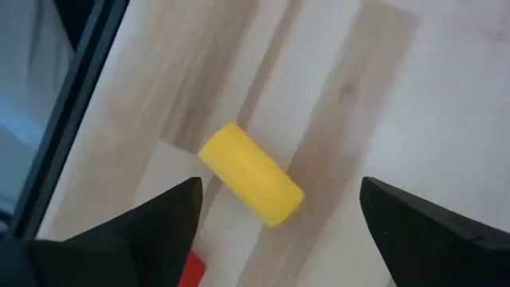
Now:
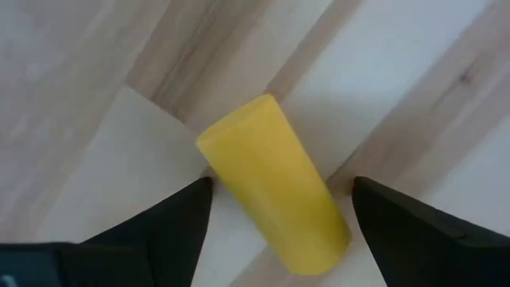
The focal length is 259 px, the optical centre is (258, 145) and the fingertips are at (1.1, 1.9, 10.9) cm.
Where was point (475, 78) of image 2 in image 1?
[354, 87]
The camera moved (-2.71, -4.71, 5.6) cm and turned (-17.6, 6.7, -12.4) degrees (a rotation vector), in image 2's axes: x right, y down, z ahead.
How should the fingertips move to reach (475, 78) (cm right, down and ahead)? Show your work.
In image 1: (354, 87)
Lens distortion: small
Without the rotation = (354, 87) rotated by (17.6, -6.7, 12.4) degrees = (349, 21)
Parallax in x = 349 - 475 = -126 px
Pixels from centre = 349 - 258 = 91 px
Depth = (focal length * move right - pixels from centre * move ahead) / parallax = (259 * (-2.71) - 91 * 5.6) / (-126) = (-701.89 - 509.6) / (-126) = -1211.49 / (-126) = 9.6 cm
Right of the camera: about 8.2 cm
Down from the camera: about -2.5 cm
Offset = (right, down, depth) - fingertips = (8.2, -2.5, 9.6) - (1.1, 1.9, 10.9) = (7.1, -4.4, -1.3) cm
Between the fingers? no
